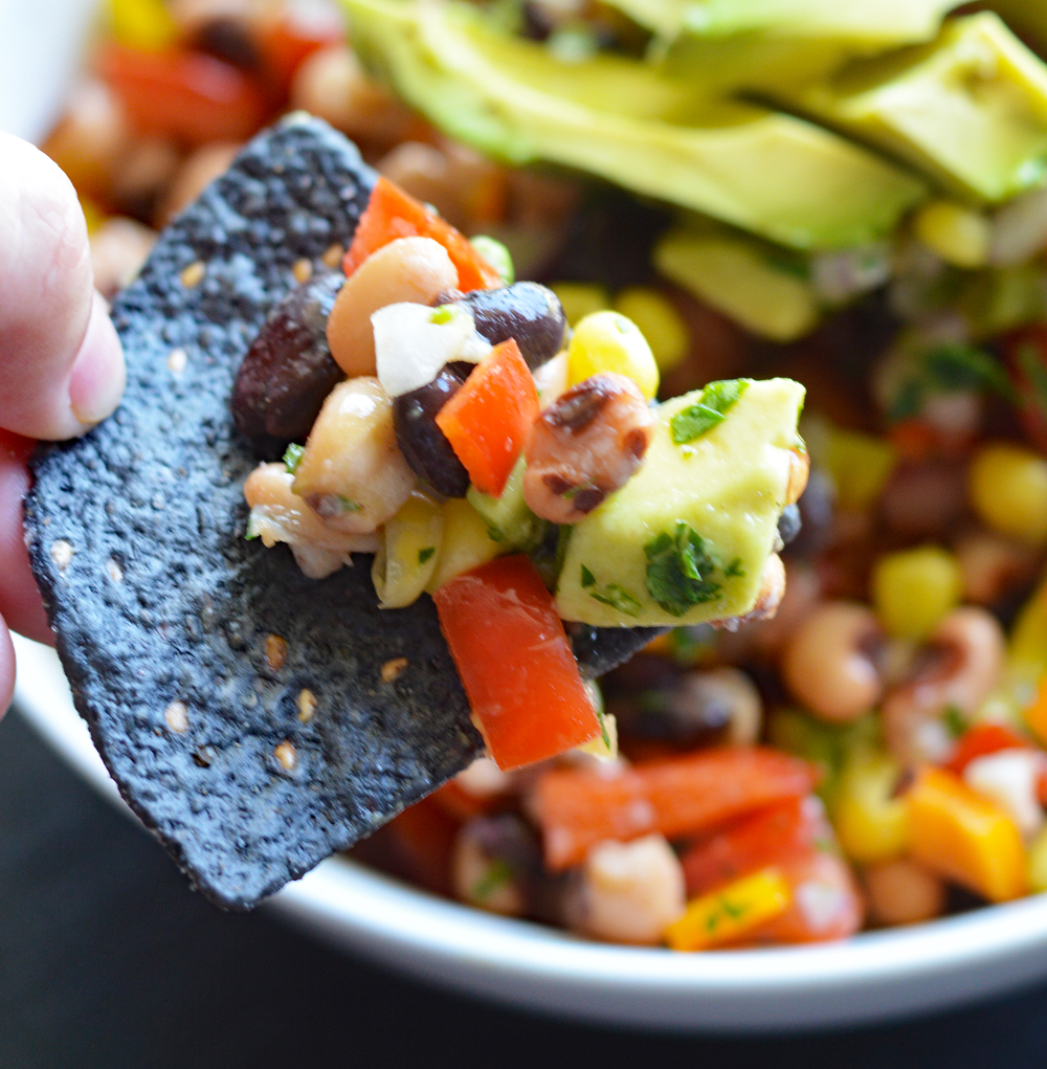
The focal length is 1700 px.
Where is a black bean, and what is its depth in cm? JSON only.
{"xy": [288, 368], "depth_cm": 12.5}
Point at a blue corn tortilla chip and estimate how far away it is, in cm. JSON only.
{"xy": [218, 608], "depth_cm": 12.4}
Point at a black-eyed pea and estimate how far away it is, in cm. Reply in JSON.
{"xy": [354, 460], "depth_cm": 11.7}
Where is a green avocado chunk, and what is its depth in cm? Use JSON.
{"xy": [689, 513], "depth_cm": 11.3}
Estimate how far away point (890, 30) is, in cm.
18.4
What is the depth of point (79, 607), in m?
0.121
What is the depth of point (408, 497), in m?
0.121
